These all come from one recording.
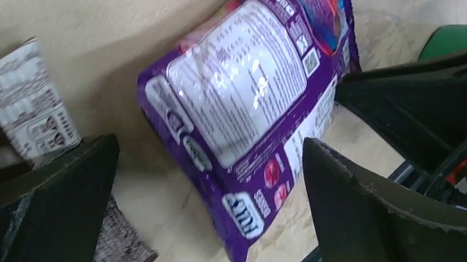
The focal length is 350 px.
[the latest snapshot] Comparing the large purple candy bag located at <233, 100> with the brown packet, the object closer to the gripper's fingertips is the large purple candy bag.
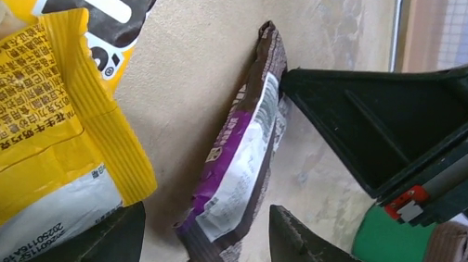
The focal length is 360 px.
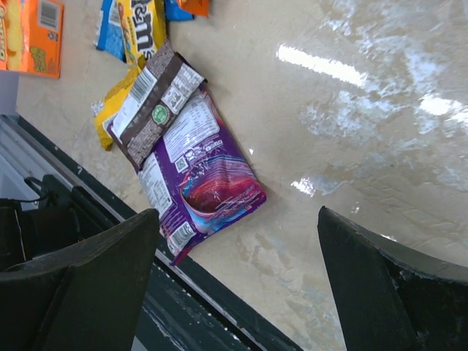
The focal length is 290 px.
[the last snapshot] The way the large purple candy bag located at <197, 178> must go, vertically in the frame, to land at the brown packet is up.
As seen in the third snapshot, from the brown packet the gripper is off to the right.
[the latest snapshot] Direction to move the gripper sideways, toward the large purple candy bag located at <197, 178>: left.
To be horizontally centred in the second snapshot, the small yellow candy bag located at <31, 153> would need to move right.
